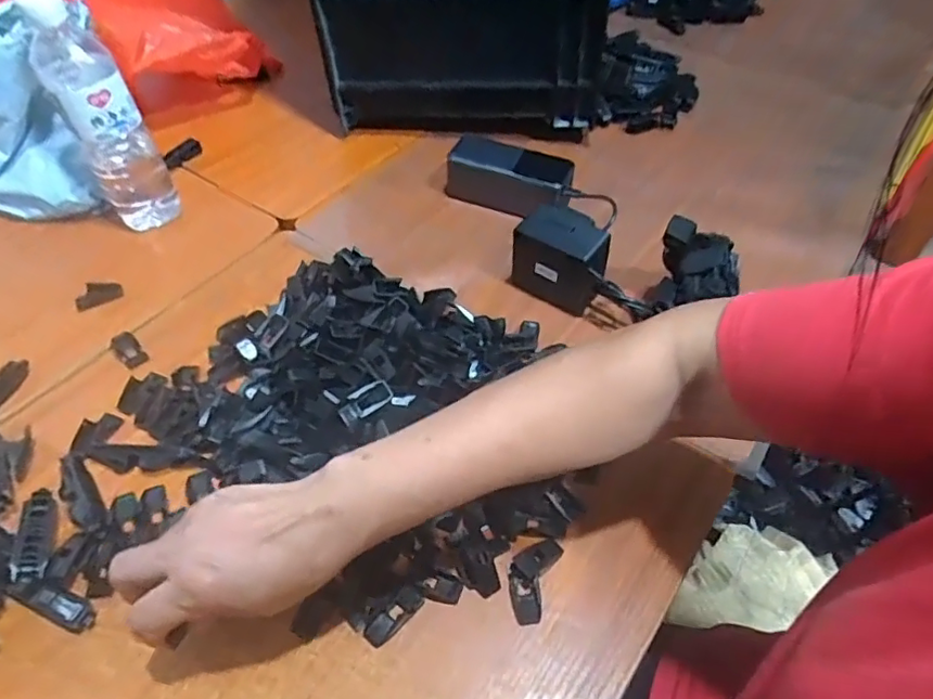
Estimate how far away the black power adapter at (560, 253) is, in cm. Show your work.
Edges: (513, 232), (604, 276)
Actual span ≈ 9.4 cm
Apparent span = √((604 - 513)² + (276 - 232)²) = 101 px
Focal length ≈ 620 px
Depth = focal length × actual span / apparent span = 620 × 9.4 / 101 = 57.7 cm
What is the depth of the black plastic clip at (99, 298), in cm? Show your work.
Edges: (74, 303), (123, 287)
Actual span ≈ 4.7 cm
Apparent span = √((123 - 74)² + (303 - 287)²) = 52 px
Depth = focal length × actual span / apparent span = 620 × 4.7 / 52 = 56.0 cm
